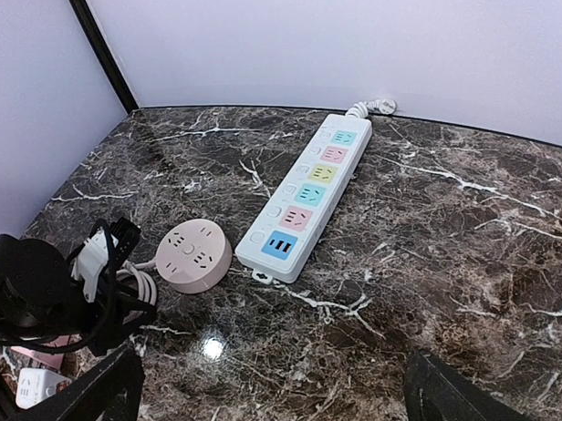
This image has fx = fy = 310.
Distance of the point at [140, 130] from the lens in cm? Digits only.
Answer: 70.2
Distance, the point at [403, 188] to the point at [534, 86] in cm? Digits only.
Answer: 31.8
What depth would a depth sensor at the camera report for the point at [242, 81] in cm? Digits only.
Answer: 64.1
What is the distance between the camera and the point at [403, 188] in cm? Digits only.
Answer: 42.1
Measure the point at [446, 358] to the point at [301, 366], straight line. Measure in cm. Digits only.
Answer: 15.2
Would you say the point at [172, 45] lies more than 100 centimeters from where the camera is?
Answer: No.
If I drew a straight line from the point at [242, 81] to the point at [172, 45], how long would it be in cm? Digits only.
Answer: 19.3
